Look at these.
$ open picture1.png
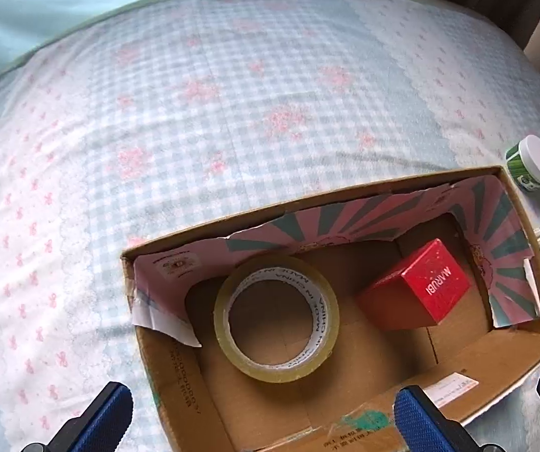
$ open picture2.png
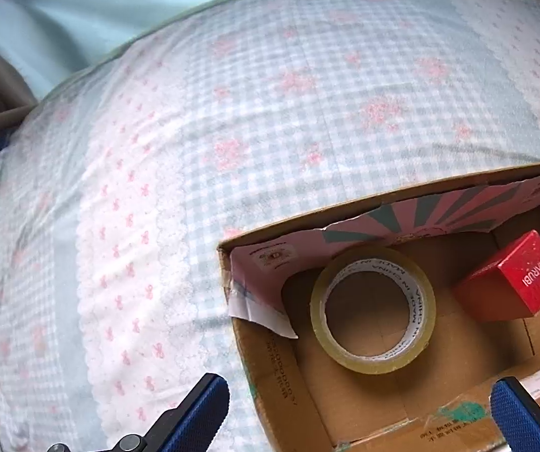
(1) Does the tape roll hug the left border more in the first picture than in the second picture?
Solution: yes
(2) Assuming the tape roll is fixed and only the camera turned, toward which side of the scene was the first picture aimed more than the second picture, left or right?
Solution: right
